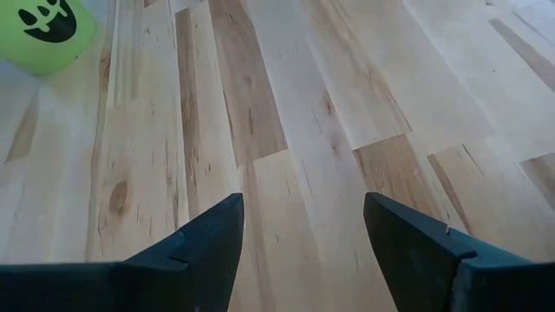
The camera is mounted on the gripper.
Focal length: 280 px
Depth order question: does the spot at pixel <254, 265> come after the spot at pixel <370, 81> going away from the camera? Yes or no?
No
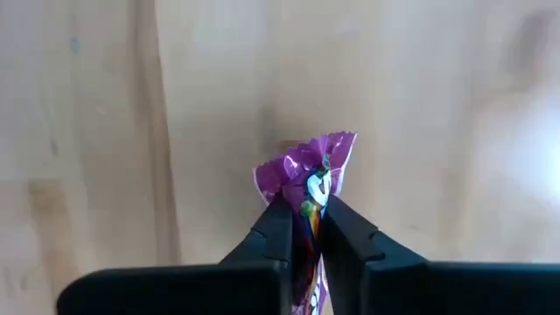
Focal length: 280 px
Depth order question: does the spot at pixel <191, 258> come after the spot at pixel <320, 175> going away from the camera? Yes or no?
Yes
